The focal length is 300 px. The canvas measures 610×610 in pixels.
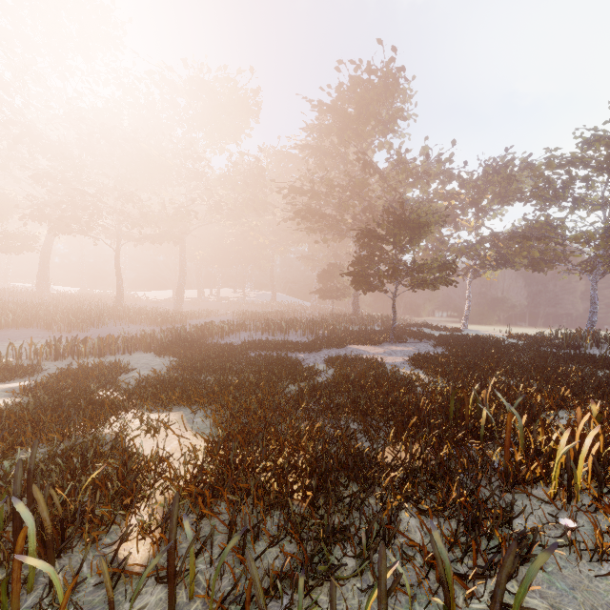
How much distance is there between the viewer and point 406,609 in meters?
2.90

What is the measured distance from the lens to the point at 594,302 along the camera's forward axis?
26953mm

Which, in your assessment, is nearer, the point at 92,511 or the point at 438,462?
the point at 92,511

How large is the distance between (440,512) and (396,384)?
535cm

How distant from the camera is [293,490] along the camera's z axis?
4.38 m

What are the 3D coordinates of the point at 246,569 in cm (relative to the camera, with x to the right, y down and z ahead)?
(-62, 280, 323)

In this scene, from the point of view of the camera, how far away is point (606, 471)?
476 centimetres

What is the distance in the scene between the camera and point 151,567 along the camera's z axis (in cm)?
235

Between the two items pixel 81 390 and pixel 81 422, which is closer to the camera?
pixel 81 422

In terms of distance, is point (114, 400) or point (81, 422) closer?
point (81, 422)

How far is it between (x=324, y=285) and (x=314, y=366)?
32.2 metres

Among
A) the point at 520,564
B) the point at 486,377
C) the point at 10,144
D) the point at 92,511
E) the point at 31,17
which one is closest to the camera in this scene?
the point at 520,564

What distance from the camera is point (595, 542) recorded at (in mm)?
3549

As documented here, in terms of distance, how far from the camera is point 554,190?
28.8 meters

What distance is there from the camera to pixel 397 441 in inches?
239

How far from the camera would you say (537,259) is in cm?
3034

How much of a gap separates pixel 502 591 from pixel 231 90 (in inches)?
2179

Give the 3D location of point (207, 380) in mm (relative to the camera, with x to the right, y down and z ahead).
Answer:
(-3298, 2558, 10297)

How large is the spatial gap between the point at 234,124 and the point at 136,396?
51.0 metres

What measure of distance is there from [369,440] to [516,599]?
4042 mm

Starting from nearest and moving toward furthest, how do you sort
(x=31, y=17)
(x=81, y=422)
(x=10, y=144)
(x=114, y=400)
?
(x=81, y=422) → (x=114, y=400) → (x=10, y=144) → (x=31, y=17)

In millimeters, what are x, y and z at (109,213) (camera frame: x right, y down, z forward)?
(-21353, -9923, 33250)

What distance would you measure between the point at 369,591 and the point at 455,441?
148 inches
